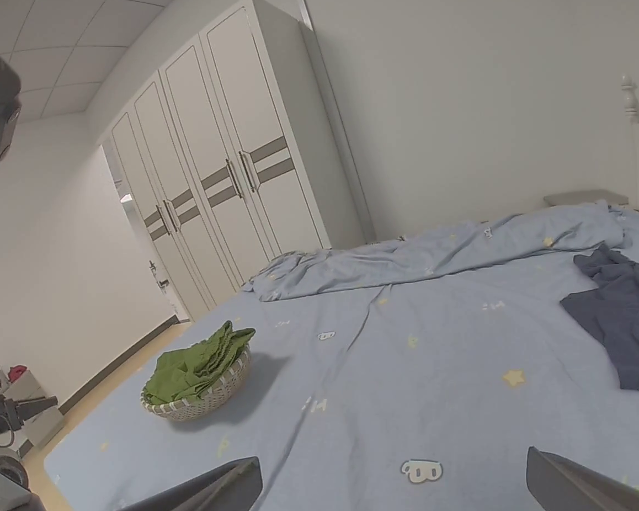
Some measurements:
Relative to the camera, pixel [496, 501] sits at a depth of 7 in.
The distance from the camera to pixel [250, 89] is 59 in.
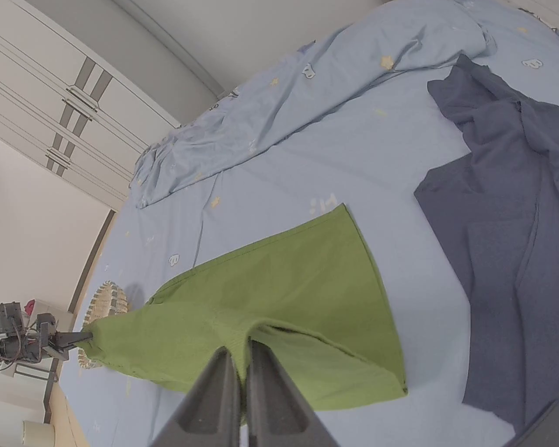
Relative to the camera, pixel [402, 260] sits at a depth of 11 in.
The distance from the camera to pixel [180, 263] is 21 in.
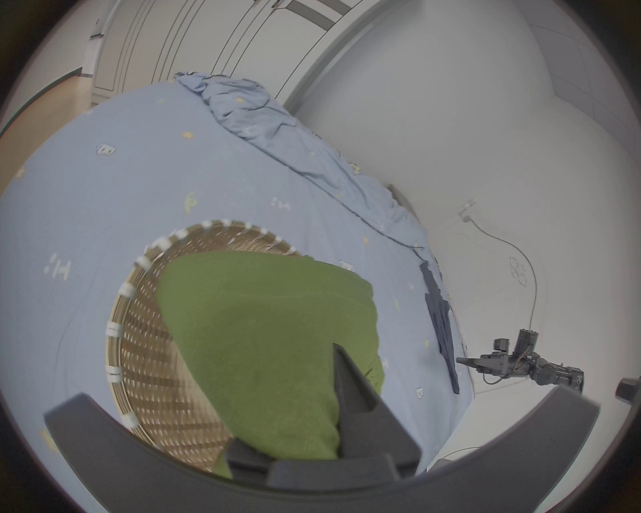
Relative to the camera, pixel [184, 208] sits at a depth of 9 in.
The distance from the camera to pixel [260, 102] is 20 in.
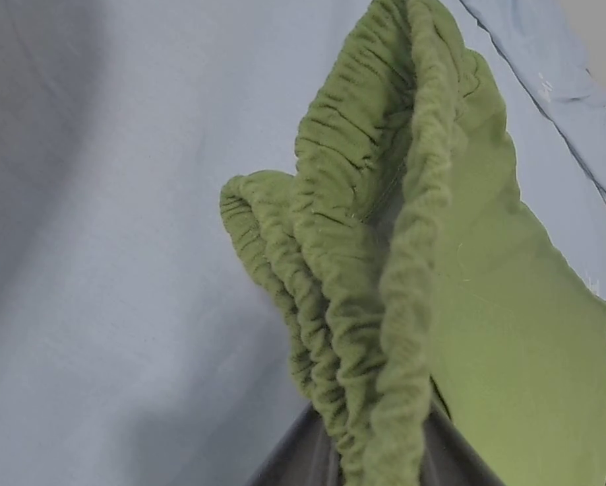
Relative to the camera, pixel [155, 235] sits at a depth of 4 in.
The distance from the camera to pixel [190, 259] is 5 in.
